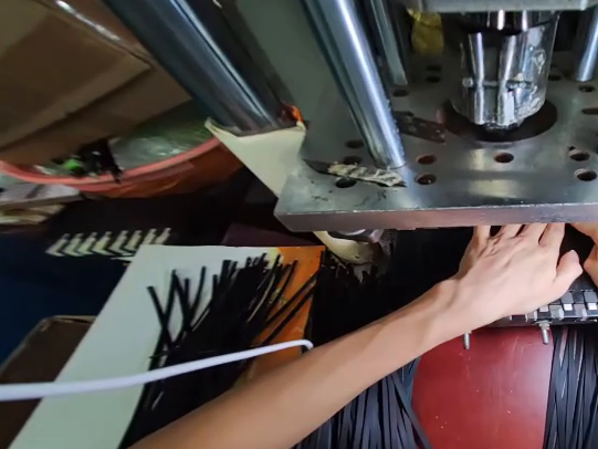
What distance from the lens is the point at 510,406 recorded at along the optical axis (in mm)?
264

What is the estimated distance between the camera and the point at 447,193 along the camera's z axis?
290 mm

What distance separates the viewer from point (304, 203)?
9.26 inches

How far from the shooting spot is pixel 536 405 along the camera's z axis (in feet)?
0.826

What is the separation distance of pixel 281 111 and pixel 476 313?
9.59 inches

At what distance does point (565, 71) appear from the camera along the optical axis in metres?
0.249

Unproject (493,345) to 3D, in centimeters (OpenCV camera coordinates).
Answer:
(18.6, 16.9, 31.4)

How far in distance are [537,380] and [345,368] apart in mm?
212

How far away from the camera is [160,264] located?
0.589 meters

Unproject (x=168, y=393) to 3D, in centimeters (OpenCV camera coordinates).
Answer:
(-12.3, 22.7, 42.7)

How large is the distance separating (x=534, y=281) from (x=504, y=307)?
40 millimetres

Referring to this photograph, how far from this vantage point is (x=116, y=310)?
1.824 feet

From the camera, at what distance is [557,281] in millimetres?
222

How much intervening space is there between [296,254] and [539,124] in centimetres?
36.1

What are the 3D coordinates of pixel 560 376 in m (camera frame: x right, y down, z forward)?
(0.237, 0.200, 0.258)

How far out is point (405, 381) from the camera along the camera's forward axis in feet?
1.076
